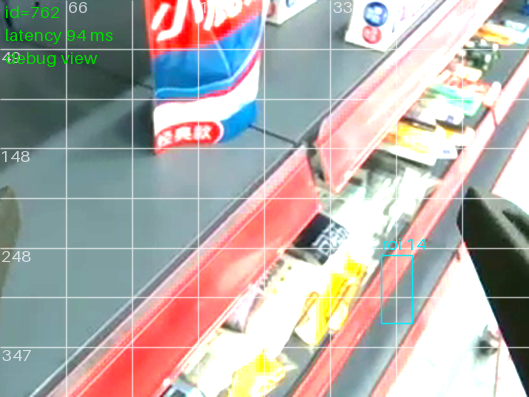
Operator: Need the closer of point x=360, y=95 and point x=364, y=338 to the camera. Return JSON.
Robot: {"estimate": "point x=360, y=95"}
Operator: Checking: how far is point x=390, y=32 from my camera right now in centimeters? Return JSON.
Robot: {"estimate_cm": 49.9}
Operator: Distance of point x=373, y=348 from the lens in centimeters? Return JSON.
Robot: {"estimate_cm": 123.6}
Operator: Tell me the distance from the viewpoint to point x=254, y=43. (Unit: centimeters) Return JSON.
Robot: {"estimate_cm": 37.6}
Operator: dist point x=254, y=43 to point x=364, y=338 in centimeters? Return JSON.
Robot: {"estimate_cm": 98.1}
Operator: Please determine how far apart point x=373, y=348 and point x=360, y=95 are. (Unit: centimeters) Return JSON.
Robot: {"estimate_cm": 89.1}
